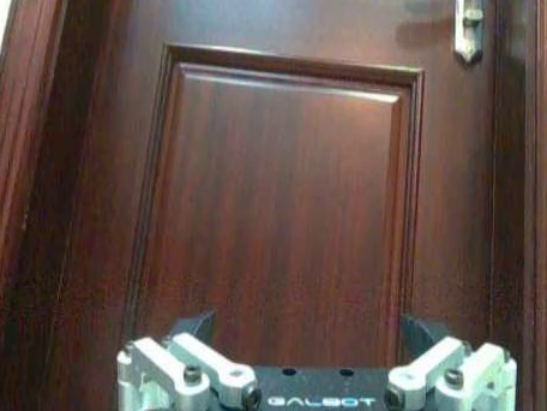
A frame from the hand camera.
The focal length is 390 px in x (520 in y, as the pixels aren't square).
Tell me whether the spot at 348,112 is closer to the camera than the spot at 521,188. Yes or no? no
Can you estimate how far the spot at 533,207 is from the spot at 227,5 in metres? Looks like 0.53 meters.
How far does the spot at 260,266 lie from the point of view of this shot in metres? Roughly 0.60 meters from the viewpoint.
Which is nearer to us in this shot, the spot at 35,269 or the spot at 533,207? The spot at 533,207 is nearer.
